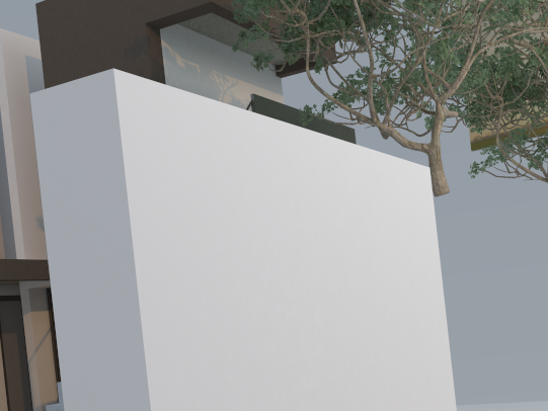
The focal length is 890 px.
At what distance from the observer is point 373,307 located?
20.0ft

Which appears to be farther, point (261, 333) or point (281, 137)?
point (281, 137)

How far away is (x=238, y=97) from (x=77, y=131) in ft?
31.1

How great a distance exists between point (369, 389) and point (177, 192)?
232 cm

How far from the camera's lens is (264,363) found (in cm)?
466

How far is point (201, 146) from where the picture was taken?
4.46 metres

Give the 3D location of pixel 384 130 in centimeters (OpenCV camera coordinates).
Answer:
(117, -79, 969)

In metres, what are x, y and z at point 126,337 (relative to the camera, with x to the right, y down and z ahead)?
(-0.64, 0.57, 3.82)

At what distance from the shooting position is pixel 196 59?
12.5 metres

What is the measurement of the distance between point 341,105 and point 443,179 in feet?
4.32

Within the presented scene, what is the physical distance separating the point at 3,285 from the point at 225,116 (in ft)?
31.6

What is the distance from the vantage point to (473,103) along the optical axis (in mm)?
15853

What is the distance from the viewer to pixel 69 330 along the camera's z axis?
3.97 m

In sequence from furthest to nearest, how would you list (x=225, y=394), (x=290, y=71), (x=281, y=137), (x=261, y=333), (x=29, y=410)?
(x=290, y=71) → (x=29, y=410) → (x=281, y=137) → (x=261, y=333) → (x=225, y=394)

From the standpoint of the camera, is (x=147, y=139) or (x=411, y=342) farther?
(x=411, y=342)

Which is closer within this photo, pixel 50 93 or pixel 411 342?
pixel 50 93

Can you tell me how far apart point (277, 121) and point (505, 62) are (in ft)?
31.8

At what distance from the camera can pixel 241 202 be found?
4720 mm

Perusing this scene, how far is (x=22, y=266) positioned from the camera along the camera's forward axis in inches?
437

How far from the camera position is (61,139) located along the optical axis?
4051 mm

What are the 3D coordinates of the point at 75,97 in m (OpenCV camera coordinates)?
(-0.88, -0.47, 4.02)

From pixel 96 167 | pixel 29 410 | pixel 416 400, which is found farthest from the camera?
pixel 29 410

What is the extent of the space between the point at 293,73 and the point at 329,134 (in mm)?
1797
